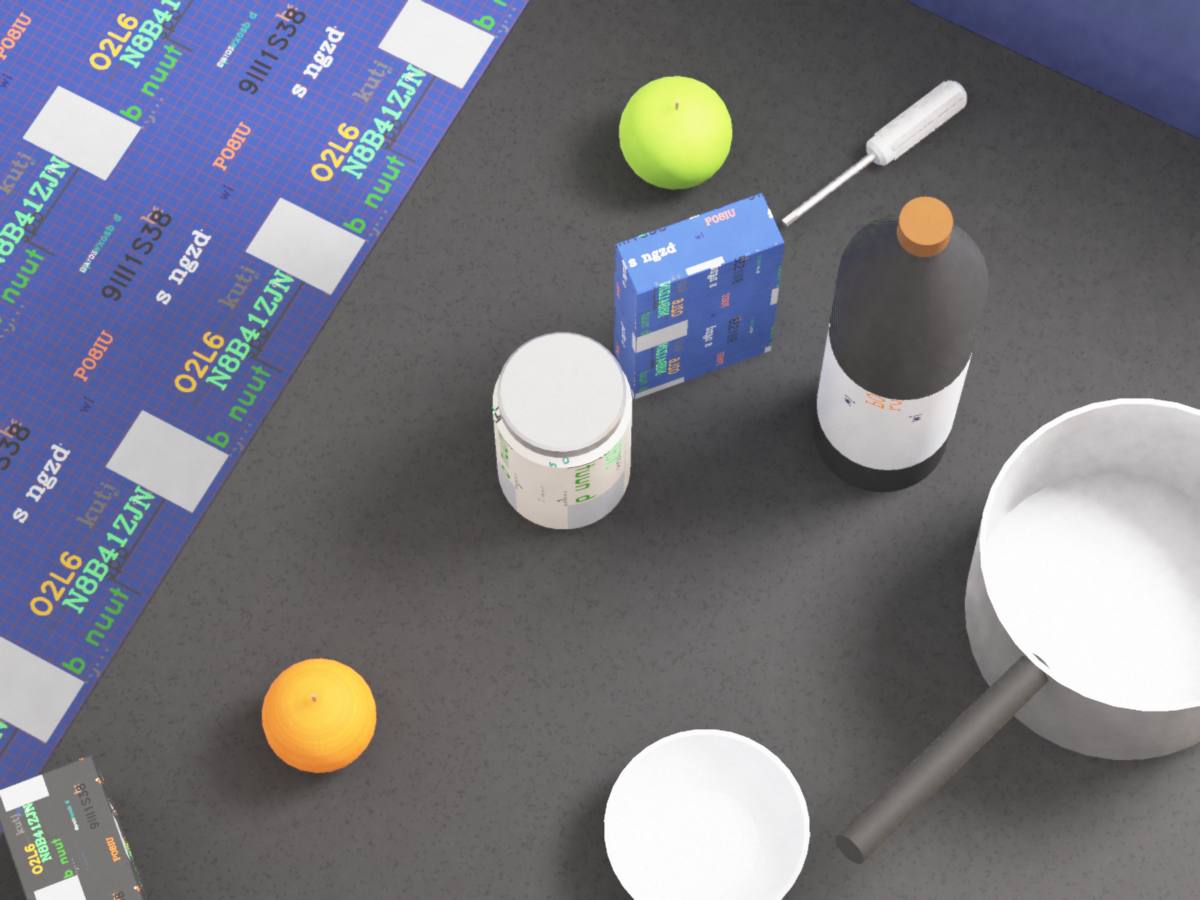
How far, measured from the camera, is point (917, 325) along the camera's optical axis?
183.4 centimetres

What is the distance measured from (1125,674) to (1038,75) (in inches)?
16.90

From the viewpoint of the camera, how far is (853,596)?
2.04 m

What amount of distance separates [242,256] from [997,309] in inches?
40.19

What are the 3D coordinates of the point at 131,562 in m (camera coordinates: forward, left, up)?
(2.827, 0.415, -0.100)

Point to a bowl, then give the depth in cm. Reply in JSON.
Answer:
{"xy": [706, 821], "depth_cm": 197.7}

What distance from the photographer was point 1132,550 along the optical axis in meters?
2.04

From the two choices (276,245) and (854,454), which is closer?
(854,454)

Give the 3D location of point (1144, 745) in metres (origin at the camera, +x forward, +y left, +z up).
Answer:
(1.963, -0.335, -0.182)

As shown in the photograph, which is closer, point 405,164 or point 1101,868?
point 1101,868

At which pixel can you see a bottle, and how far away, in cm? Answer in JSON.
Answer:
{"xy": [898, 346], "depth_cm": 184.6}

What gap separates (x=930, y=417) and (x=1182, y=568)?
211 mm

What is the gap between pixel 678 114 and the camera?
2.08 meters

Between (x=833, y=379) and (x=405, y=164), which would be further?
(x=405, y=164)

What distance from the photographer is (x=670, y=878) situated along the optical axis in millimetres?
1963

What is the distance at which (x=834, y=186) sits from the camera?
2.13 meters

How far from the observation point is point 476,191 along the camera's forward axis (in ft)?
7.03

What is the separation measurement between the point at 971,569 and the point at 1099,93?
37.5 cm

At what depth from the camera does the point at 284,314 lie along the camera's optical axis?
2.92 m
